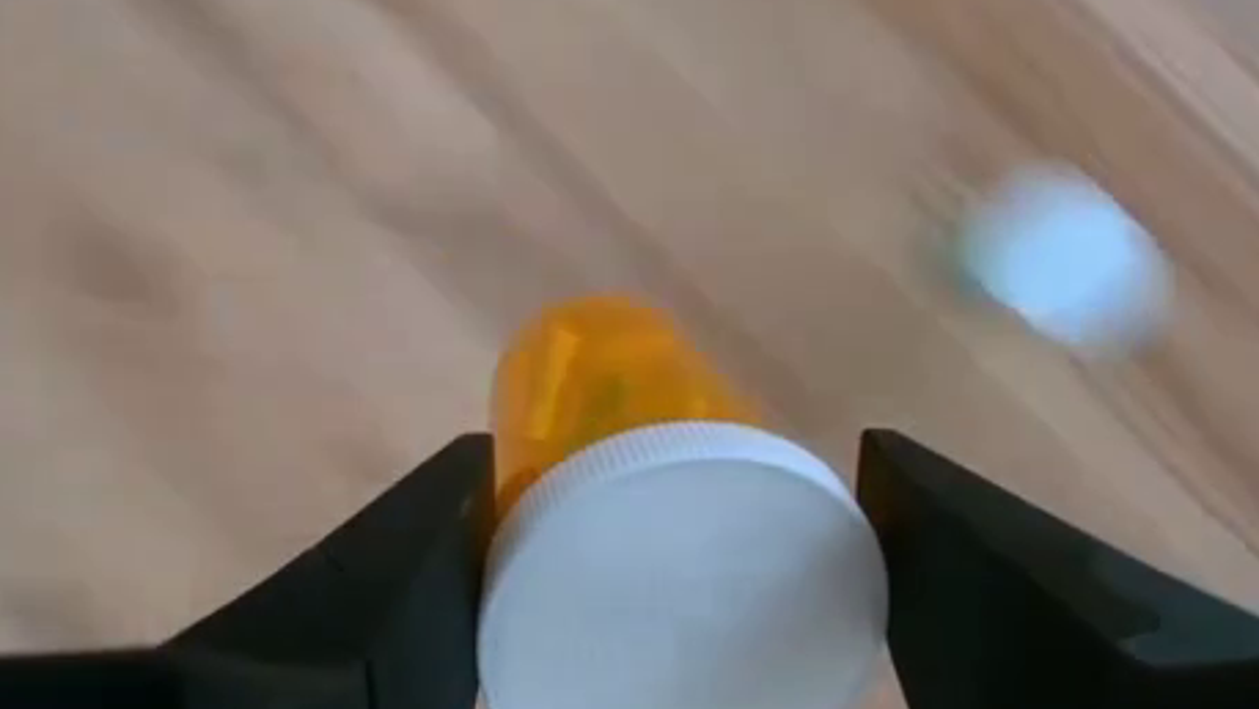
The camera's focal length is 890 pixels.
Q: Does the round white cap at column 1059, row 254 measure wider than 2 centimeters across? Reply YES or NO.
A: YES.
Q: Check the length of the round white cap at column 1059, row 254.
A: 5.0 centimeters.
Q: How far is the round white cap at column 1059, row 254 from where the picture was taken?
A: 21.9 centimeters.
